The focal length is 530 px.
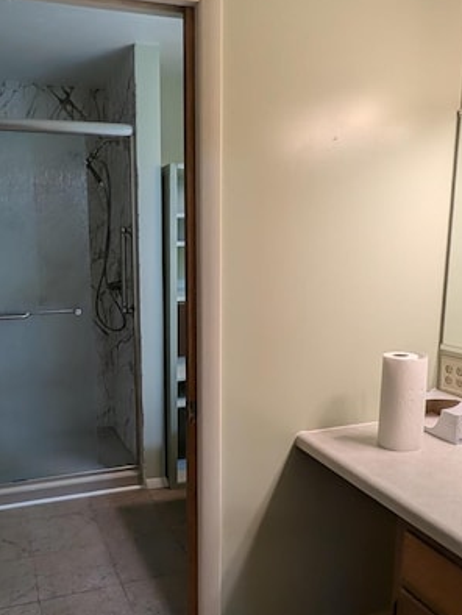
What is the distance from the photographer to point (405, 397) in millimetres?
1525

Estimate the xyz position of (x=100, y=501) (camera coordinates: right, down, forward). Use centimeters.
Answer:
(-73, 108, 282)

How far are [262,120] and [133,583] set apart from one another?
6.08 ft

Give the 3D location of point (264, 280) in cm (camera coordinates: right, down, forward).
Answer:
(9, -7, 161)

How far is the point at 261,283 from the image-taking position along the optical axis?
160cm

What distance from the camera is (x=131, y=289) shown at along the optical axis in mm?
3045

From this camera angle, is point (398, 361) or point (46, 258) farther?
point (46, 258)

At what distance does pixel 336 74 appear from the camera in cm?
163

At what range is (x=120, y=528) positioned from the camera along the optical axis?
2.56 meters

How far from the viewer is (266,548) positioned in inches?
67.9

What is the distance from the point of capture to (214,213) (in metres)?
1.50

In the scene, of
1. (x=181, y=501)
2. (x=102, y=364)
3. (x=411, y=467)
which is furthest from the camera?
(x=102, y=364)

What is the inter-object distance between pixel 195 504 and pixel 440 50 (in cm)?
159

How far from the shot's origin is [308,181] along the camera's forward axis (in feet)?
5.36

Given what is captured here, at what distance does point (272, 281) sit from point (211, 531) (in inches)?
31.0

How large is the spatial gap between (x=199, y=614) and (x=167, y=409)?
148 cm

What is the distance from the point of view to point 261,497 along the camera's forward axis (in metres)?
1.69

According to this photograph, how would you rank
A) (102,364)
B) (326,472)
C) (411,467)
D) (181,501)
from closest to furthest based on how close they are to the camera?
(411,467) → (326,472) → (181,501) → (102,364)

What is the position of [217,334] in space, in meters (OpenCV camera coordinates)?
(-0.05, 0.09, 1.55)

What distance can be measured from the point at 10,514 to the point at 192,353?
1.77m

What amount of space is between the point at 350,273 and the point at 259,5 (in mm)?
801

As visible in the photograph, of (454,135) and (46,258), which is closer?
(454,135)

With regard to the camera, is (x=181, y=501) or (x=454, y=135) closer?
(x=454, y=135)
